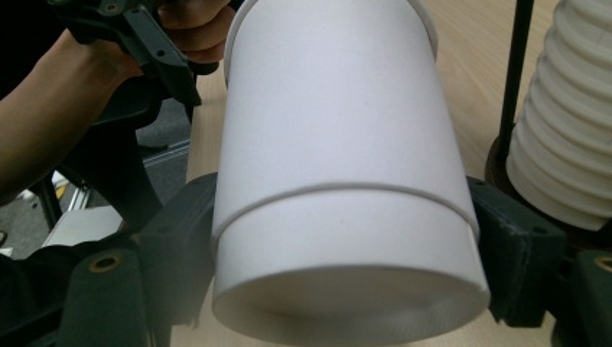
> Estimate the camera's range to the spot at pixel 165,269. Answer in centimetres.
around 5.9 cm
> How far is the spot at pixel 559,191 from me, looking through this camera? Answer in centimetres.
around 15.4 cm
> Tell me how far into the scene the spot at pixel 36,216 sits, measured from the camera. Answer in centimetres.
around 125.3 cm
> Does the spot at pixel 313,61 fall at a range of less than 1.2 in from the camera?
no
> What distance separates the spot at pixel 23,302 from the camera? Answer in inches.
around 9.8 in
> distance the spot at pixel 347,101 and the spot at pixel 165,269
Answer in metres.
around 0.047 m
